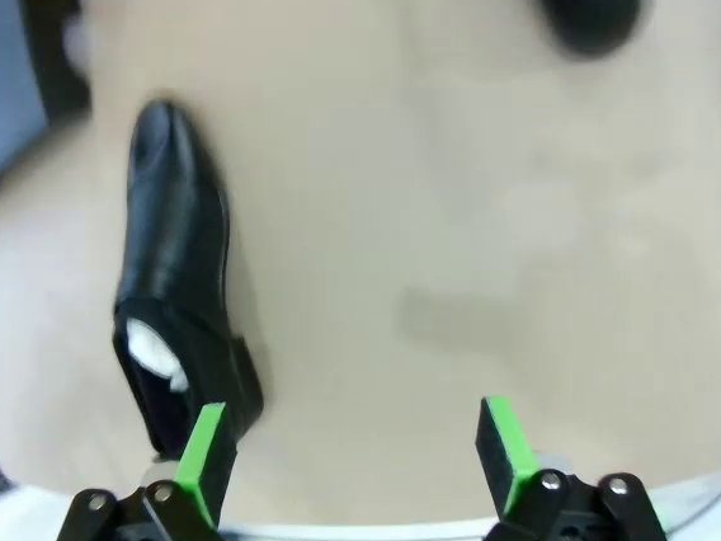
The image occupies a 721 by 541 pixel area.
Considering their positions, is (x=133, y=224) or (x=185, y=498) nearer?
(x=185, y=498)

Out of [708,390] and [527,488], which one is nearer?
[527,488]

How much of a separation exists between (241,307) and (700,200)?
1.130ft

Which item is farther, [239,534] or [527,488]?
[239,534]

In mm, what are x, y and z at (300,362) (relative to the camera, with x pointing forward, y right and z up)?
(344, -46, -70)

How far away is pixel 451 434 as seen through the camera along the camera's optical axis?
31.6cm

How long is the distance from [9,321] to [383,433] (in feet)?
1.608

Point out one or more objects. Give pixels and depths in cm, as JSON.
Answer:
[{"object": "shoe", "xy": [178, 285], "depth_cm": 28.7}]

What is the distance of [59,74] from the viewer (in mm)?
333

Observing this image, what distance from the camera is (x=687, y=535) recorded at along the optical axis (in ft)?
1.128

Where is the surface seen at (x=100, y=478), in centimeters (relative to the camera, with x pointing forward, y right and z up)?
(44.8, -30.8, -24.6)

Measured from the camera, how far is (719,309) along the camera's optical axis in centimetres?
24.7

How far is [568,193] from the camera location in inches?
10.71

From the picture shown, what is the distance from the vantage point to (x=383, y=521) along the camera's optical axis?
343 mm

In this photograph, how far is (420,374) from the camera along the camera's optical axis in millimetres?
317

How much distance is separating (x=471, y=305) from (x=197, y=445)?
0.224 metres

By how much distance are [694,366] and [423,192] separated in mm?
229

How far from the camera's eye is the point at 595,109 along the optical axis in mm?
258
